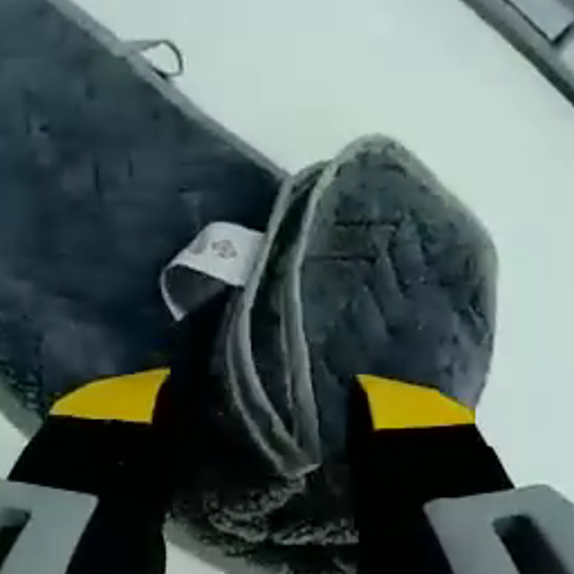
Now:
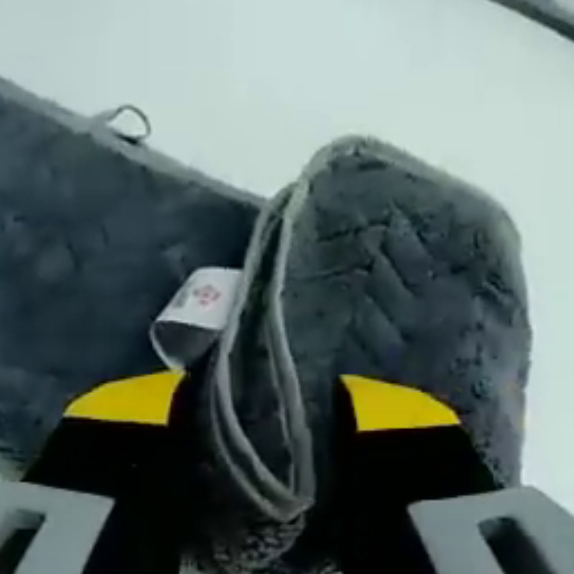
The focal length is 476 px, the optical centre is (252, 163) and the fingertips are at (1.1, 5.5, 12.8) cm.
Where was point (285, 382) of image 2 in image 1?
[293, 350]
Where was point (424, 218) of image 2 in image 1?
[429, 229]
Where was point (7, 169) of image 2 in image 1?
[40, 73]
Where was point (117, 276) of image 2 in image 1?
[135, 213]
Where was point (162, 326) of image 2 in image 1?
[176, 270]
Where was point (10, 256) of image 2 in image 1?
[32, 163]
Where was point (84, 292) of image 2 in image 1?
[102, 219]
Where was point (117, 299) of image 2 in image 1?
[132, 236]
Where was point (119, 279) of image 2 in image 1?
[137, 216]
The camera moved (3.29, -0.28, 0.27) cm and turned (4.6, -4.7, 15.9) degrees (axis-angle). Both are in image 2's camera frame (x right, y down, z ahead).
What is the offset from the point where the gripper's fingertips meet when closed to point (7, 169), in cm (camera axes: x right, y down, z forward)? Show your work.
Same point in image 1: (40, 73)
Lens distortion: too large to triangulate
Depth by eye ≈ 21.1 cm
Right of the camera ≈ -12.0 cm
Down from the camera ≈ 0.3 cm
From the fingertips = (right, down, depth) - fingertips = (-12.0, 0.3, 21.1) - (1.1, 5.5, 12.8) = (-13.1, -5.2, 8.3) cm
Is that point where the fingertips would close? no
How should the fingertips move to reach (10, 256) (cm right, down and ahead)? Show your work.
Same point in image 1: (32, 163)
Lens distortion: too large to triangulate
Depth by eye ≈ 17.3 cm
Right of the camera ≈ -9.9 cm
Down from the camera ≈ 3.8 cm
From the fingertips = (right, down, depth) - fingertips = (-9.9, 3.8, 17.3) - (1.1, 5.5, 12.8) = (-11.0, -1.7, 4.5) cm
Is that point where the fingertips would close? no
